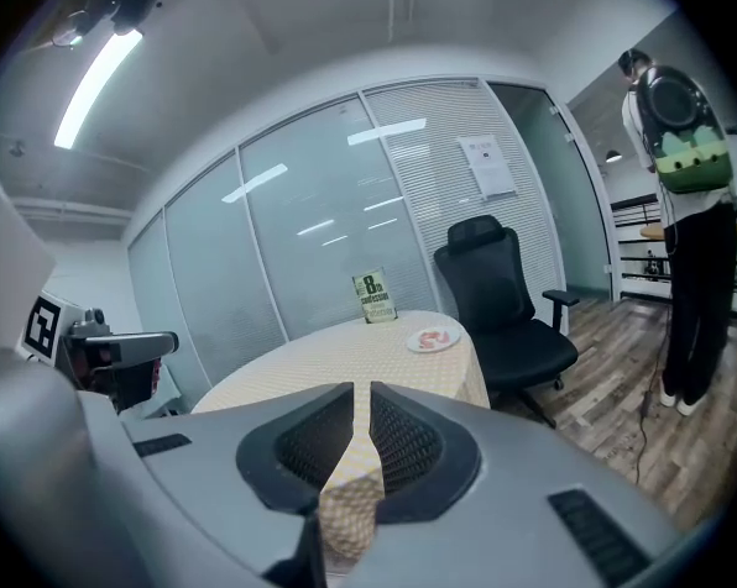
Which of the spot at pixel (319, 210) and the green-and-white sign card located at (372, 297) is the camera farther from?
Probably the spot at pixel (319, 210).
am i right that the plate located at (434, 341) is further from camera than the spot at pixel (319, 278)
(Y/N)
N.
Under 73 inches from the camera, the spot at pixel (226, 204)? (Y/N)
Y.
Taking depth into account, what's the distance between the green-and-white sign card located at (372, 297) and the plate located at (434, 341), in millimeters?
They're about 432 millimeters apart.
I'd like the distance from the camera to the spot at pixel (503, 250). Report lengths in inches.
The camera is 37.3 inches from the spot at pixel (503, 250).
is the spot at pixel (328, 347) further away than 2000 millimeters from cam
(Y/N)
N.
